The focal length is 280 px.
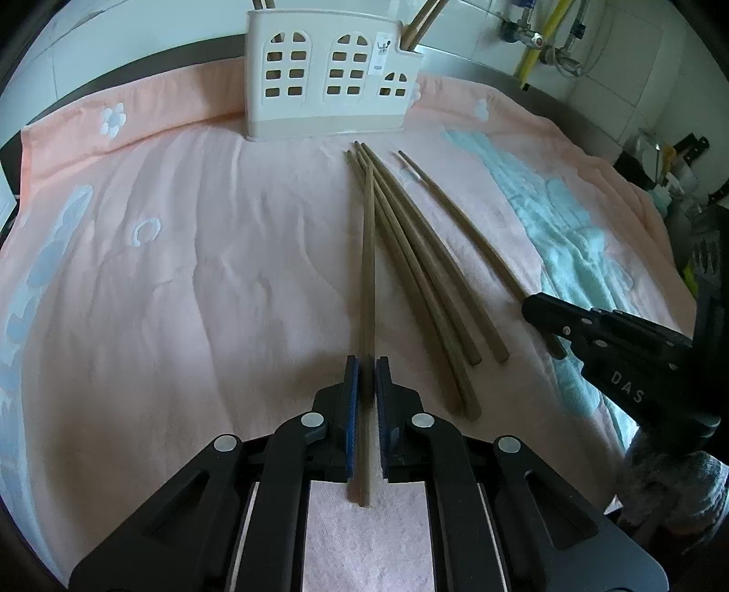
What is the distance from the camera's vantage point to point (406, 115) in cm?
34.7

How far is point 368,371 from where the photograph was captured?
12.9 cm

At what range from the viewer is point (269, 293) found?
14.6 cm

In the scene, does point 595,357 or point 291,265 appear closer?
point 595,357

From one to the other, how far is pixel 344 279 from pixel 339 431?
9.9 cm

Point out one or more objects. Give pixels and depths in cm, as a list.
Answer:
- white utensil holder (328, 77): 21.4 cm
- pink towel (182, 273): 14.1 cm

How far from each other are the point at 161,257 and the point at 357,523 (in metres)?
0.185

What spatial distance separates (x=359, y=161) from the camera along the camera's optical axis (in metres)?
0.240

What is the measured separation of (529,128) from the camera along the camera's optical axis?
1.316 ft

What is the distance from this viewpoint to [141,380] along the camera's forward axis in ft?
0.336

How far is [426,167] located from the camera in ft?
0.856

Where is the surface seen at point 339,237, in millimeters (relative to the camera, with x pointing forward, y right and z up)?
(178, -18, 37)

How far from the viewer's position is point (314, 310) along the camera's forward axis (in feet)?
0.476

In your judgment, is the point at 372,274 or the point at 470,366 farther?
the point at 372,274

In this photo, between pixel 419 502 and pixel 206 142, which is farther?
pixel 206 142

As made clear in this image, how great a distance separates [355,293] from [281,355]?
2.12 inches

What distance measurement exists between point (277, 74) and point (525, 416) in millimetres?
332

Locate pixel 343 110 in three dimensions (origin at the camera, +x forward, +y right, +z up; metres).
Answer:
(0.253, -0.025, 0.197)
